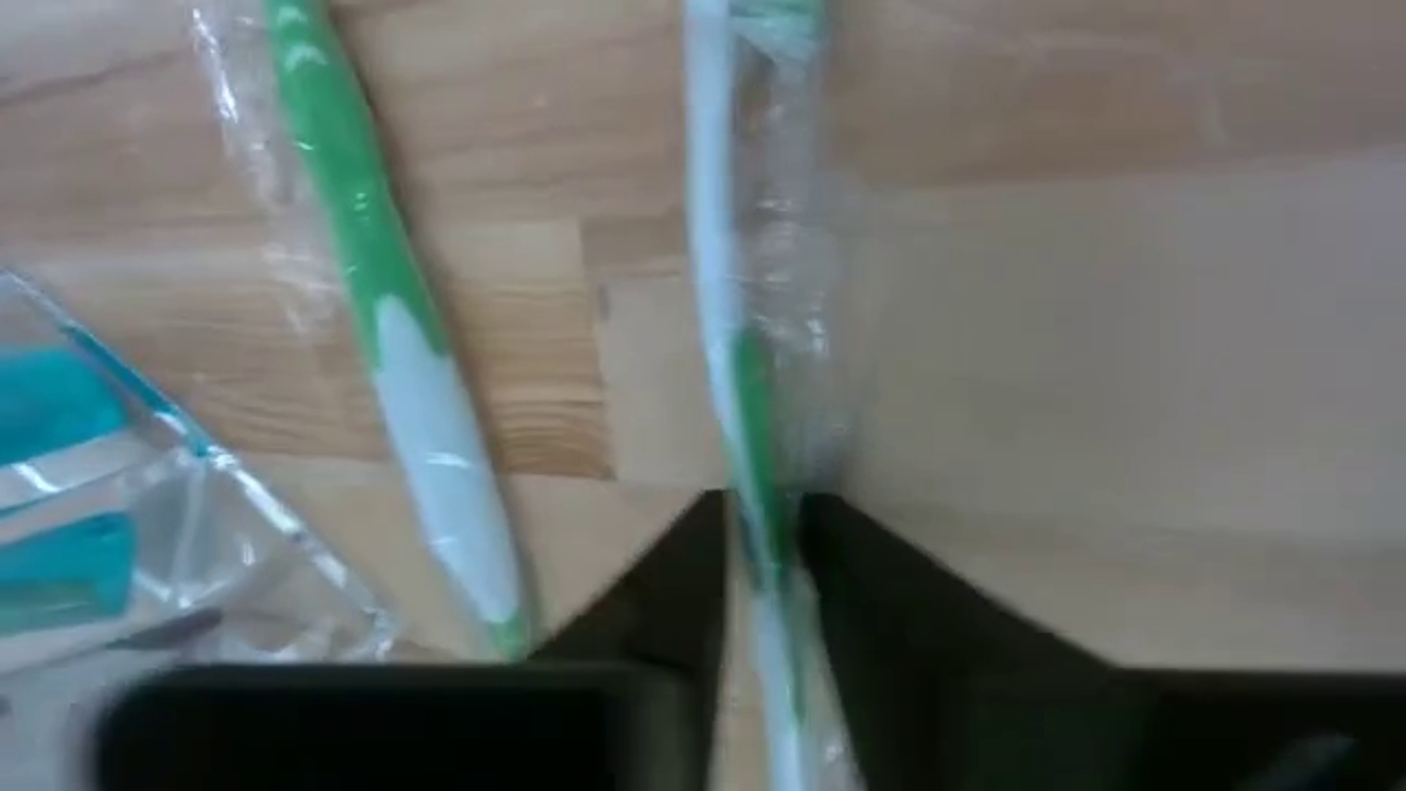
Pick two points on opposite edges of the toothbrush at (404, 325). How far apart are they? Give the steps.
Actual size ≈ 1.1 cm
Opposite edges: (362, 339), (435, 315)
Apparent size = √((435 - 362)² + (339 - 315)²) = 77 px
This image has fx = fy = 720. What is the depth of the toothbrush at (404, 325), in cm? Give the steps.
Distance = focal length × actual size / apparent size = 720 × 1.1 / 77 = 10.3 cm
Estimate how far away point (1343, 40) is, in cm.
6.7
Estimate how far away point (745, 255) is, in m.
0.09
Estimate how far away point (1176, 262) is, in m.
0.08
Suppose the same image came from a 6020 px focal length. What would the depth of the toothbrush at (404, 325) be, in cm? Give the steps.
Distance = focal length × actual size / apparent size = 6020 × 1.1 / 77 = 86.0 cm
